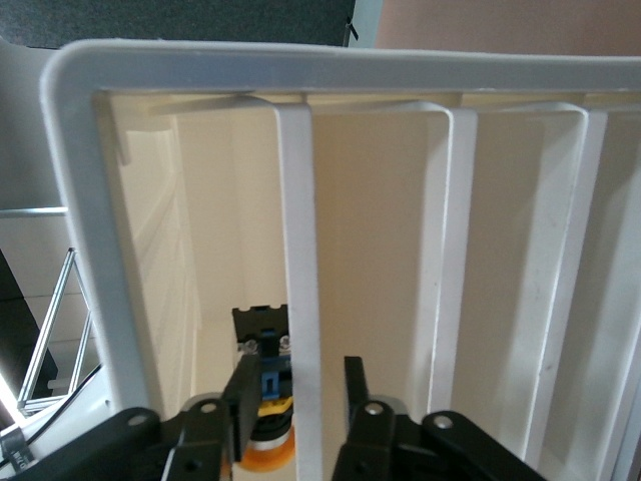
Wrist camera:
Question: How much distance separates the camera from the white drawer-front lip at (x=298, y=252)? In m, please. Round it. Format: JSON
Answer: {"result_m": 0.14}

